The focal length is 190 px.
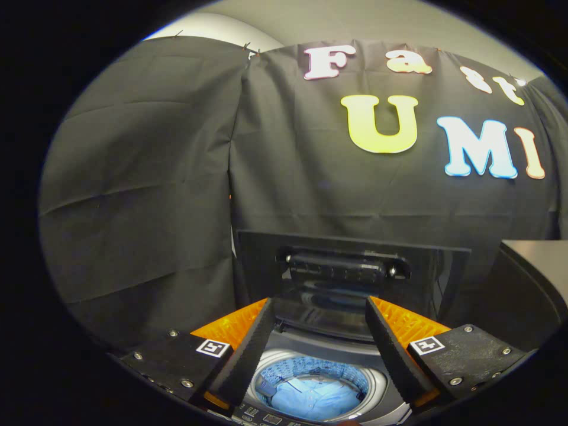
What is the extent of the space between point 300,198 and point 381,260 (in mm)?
560

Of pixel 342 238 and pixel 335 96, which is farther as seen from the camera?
pixel 335 96

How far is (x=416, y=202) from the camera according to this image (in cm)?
61.1

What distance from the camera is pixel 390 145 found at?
24.84 inches

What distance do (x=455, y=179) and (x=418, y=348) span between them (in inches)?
31.08

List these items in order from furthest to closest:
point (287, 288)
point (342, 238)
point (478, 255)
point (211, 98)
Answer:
1. point (211, 98)
2. point (478, 255)
3. point (287, 288)
4. point (342, 238)

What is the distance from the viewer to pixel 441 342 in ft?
0.148

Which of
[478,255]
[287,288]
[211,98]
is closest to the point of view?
[287,288]

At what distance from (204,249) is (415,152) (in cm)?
92.2

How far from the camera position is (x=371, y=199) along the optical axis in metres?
0.680

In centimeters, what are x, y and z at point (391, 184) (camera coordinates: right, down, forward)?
(40.1, -13.1, 64.7)

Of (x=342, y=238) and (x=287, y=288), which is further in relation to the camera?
(x=287, y=288)

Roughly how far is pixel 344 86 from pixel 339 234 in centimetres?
76.2

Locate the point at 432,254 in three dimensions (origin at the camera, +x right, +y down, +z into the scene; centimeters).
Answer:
(17.5, 5.7, 17.6)

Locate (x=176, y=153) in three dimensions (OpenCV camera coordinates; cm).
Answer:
(-42.0, -25.6, 62.4)

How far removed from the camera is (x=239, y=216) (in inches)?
30.37

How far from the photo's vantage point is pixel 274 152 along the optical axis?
0.752m

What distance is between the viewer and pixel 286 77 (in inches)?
28.54

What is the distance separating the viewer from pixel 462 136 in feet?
1.523

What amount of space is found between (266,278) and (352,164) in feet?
1.927

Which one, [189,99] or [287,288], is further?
[189,99]

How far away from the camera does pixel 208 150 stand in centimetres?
70.5

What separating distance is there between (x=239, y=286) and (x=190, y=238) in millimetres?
311
